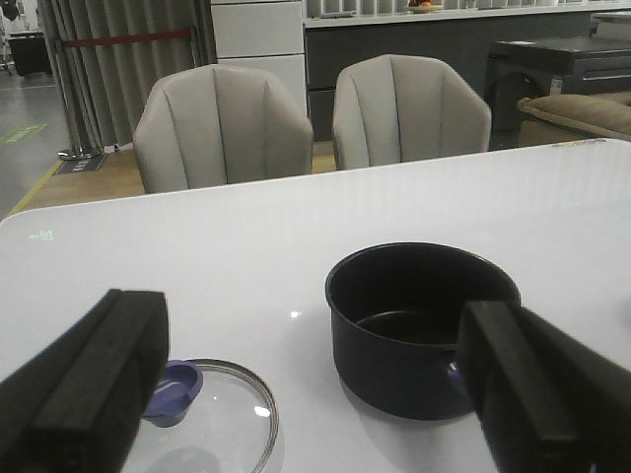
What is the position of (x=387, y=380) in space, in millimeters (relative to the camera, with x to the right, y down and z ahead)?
(58, 135, 394)

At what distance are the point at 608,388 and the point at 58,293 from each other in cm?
67.1

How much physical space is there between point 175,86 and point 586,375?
1405mm

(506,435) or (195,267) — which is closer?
(506,435)

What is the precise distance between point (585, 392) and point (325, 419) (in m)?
0.374

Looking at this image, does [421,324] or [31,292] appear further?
[31,292]

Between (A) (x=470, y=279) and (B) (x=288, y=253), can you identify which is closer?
(A) (x=470, y=279)

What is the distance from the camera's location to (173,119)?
1347mm

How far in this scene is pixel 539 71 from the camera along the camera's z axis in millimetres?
2121

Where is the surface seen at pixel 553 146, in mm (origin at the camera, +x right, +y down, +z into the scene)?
(526, -151, 1080)

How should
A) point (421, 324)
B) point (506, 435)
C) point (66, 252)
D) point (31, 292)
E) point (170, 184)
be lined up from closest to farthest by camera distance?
point (506, 435), point (421, 324), point (31, 292), point (66, 252), point (170, 184)

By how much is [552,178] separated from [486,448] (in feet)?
2.143

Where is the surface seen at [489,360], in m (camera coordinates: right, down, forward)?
(0.032, 0.027, 0.091)

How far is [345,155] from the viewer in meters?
1.364

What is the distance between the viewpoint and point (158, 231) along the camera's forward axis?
77.6 cm

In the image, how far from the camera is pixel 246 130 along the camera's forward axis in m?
1.411

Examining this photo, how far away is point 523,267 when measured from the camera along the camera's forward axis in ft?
2.054

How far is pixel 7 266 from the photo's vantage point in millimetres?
690

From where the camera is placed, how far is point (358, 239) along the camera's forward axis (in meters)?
0.720

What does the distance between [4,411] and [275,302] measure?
0.514 metres

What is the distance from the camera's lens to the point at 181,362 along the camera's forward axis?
0.410 meters

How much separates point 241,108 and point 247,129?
0.204 ft

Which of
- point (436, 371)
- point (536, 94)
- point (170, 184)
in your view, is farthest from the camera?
point (536, 94)
